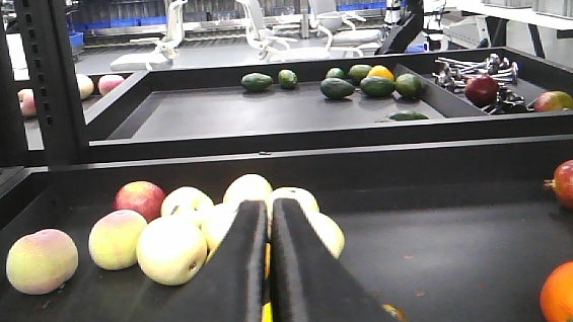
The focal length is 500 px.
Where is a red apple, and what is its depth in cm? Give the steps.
Location: (483, 88)
Edge pixels: (470, 79), (494, 100)
Size in the image = √((494 − 470)² + (100 − 79)²) = 32 px
Physical size ≈ 7.6 cm
Distance from the camera = focal length × physical size ÷ size in the image = 500 × 7.6 ÷ 32 = 118.8 cm
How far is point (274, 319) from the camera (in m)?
0.106
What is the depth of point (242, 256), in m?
0.088
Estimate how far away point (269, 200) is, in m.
0.688
